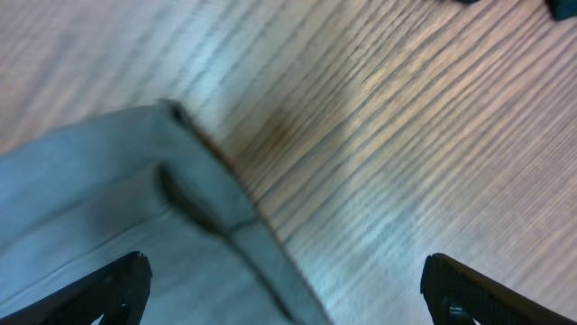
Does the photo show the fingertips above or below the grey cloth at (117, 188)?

Below

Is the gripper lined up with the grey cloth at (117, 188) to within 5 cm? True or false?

False

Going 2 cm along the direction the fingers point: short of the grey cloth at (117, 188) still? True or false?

True

